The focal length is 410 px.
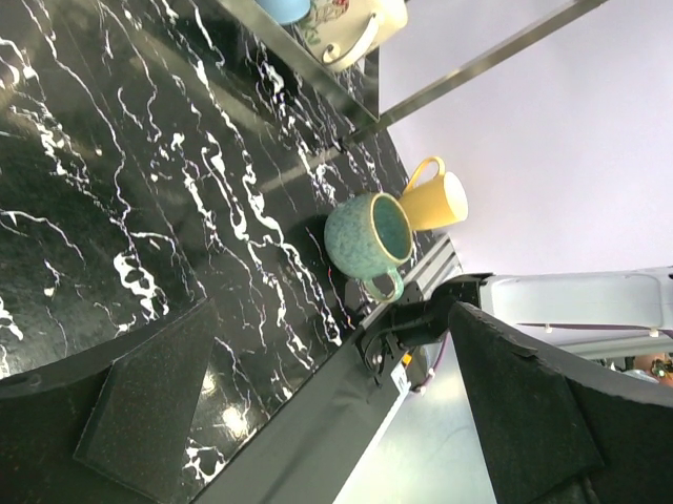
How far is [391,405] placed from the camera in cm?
55.5

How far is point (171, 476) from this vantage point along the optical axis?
0.111 metres

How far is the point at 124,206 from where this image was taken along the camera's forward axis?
34.9cm

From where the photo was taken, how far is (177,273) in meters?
0.370

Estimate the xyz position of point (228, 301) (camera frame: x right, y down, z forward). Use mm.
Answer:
(-108, 45, 405)

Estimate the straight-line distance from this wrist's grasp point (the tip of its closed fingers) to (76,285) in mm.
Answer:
249

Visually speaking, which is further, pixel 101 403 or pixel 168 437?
pixel 168 437

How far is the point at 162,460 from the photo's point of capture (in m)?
0.104

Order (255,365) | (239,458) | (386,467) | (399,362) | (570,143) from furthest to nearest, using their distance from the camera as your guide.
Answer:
1. (570,143)
2. (399,362)
3. (386,467)
4. (255,365)
5. (239,458)

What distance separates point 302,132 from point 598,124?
1.573 feet

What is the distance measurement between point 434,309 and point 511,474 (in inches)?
17.48

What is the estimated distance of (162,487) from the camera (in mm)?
105

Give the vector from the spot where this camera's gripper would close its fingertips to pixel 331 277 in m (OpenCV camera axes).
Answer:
(-0.006, 0.009, 0.385)

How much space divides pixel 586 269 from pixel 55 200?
80.6 centimetres

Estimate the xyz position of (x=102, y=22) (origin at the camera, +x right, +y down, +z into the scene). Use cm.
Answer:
(-22.0, -21.8, 37.9)

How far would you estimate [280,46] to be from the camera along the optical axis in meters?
0.480

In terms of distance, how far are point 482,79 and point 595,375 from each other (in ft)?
2.444

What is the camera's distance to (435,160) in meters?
0.684

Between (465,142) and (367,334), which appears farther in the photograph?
(465,142)

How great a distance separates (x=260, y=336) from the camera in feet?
1.386

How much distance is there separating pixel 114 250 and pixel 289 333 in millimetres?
199

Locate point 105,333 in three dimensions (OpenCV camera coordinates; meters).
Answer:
(-0.178, 0.059, 0.311)

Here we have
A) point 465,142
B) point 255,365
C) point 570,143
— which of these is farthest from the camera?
point 465,142

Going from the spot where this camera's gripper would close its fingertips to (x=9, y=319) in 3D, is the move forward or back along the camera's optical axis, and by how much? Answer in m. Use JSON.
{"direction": "forward", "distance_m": 0.120}

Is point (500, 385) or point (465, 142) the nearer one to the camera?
point (500, 385)

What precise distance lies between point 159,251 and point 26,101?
0.491 ft

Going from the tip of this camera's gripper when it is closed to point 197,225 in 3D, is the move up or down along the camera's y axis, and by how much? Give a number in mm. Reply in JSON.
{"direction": "up", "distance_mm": 49}
